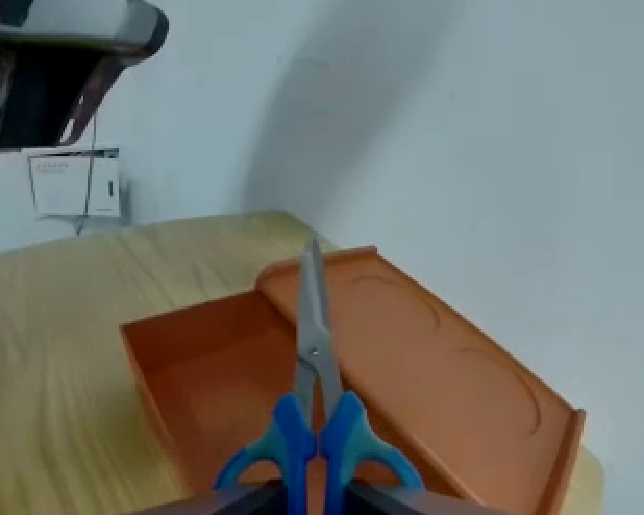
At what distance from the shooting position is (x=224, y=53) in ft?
2.13

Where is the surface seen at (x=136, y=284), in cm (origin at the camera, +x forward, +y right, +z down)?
(30.1, -19.4, 2.2)

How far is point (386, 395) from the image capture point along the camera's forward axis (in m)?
0.17

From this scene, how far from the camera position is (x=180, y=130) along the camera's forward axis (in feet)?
2.71

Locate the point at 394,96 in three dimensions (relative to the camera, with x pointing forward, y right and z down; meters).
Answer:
(0.397, 0.093, -0.210)

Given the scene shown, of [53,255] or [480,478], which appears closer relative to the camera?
[480,478]

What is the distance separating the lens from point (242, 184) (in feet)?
2.15

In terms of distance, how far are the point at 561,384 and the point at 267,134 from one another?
0.59m

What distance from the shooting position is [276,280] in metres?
0.24

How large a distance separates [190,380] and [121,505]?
0.10m

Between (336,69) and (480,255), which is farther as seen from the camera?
(336,69)

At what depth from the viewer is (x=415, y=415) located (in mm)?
163

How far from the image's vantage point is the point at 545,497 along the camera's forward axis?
12.3cm

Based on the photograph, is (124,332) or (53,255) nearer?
(124,332)

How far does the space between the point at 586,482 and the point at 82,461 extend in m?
0.46

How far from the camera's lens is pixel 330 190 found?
0.49 m

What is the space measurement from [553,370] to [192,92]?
0.93 metres

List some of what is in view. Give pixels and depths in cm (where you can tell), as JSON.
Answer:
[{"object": "smooth wooden table", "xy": [3, 363]}, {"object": "orange container", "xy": [192, 397], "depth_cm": 20.0}, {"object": "scissors", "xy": [315, 405]}, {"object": "flat lid", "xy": [459, 378], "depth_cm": 20.0}]
